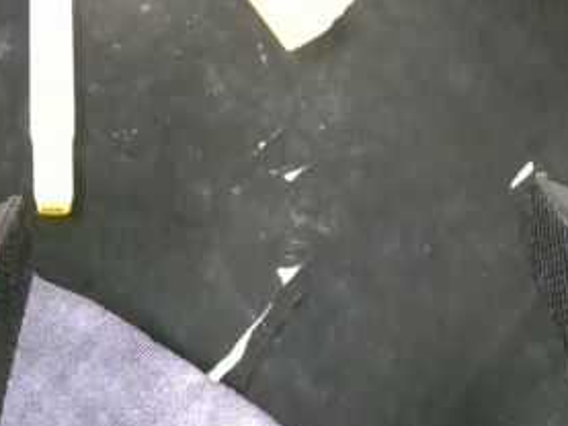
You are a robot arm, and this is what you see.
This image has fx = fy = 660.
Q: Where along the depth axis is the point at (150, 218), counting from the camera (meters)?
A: 0.260 m
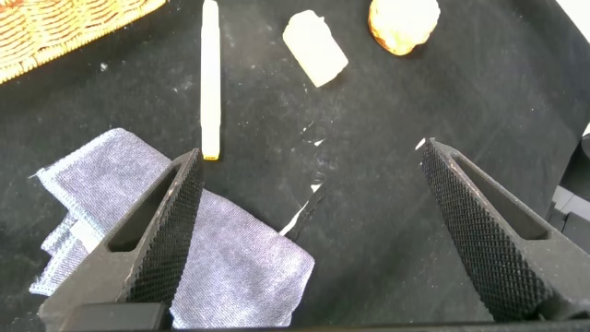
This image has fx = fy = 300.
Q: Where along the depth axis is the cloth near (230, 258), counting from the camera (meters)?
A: 0.209 m
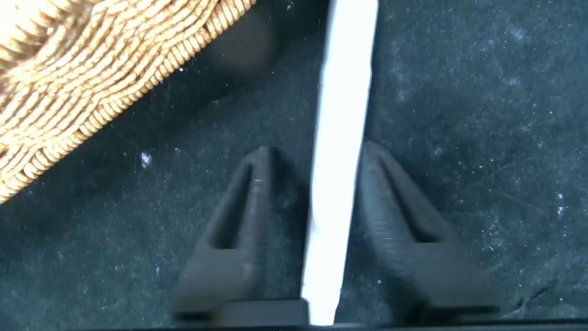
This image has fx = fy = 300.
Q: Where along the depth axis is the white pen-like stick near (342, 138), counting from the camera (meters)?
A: 0.113 m
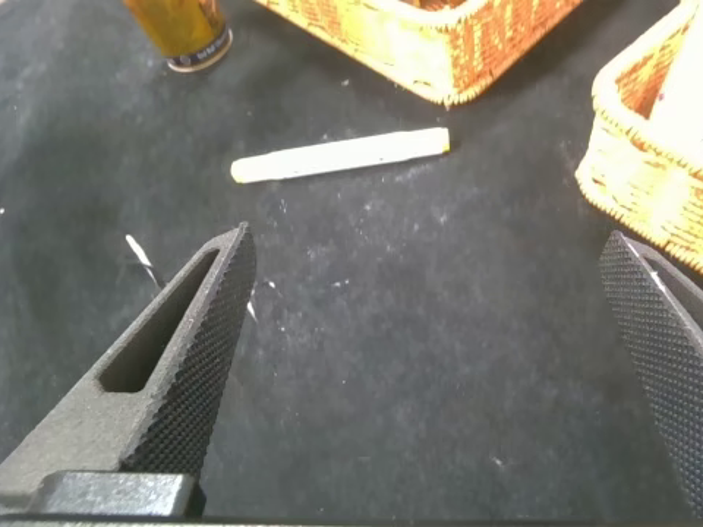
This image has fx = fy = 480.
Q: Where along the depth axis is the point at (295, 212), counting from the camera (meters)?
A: 0.327 m
